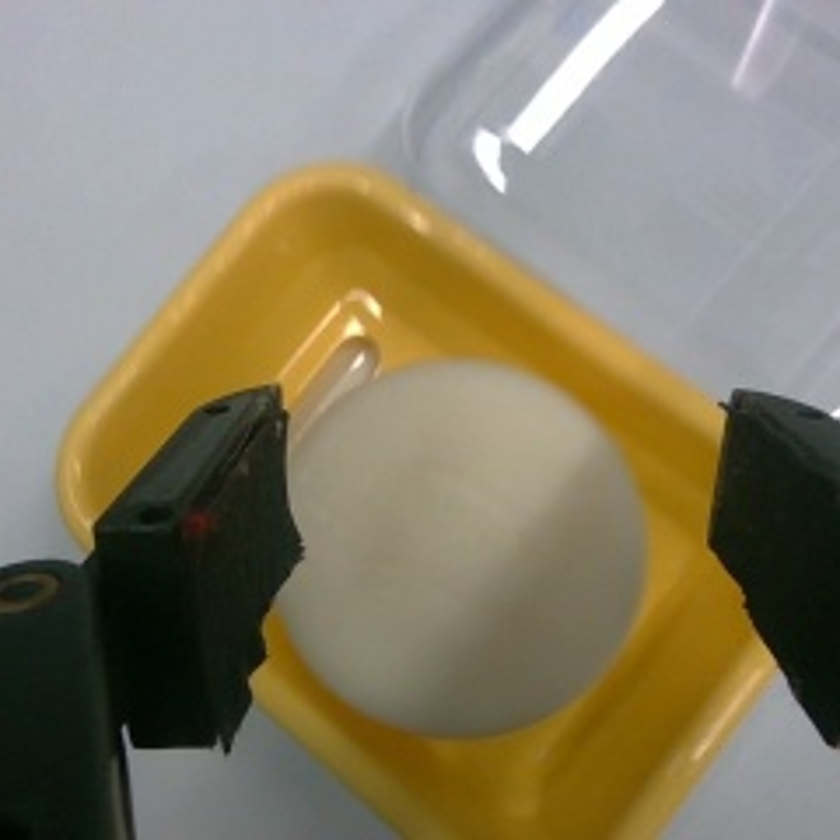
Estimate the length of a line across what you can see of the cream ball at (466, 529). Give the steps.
Actual size ~ 6.4 cm
Opposite edges: (450, 738), (479, 361)
Apparent size = sqrt((479 - 450)**2 + (738 - 361)**2) = 378 px
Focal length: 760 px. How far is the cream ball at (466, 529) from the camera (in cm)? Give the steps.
Depth = focal length * actual size / apparent size = 760 * 6.4 / 378 = 12.9 cm
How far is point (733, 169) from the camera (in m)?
0.180
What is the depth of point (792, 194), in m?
0.178
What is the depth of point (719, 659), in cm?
13.9
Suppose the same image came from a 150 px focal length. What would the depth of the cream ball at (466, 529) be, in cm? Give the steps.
Depth = focal length * actual size / apparent size = 150 * 6.4 / 378 = 2.5 cm
